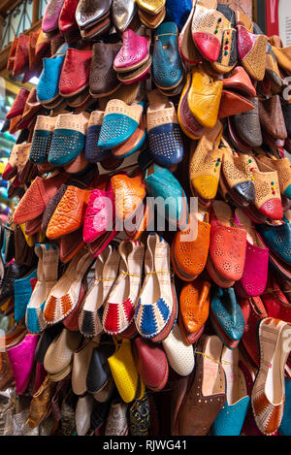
length the embroidered slipper at 155,289 please
(in centimeters)
=> Approximately 24.0 cm
Could you tell me the width of the blue slipper at 118,123, in centimeters?
=> Approximately 8.3 cm
Estimate how far the blue slipper at 118,123 lies from the embroidered slipper at 155,289 in the physical scene. (in centimeters)
=> Approximately 40.9 cm
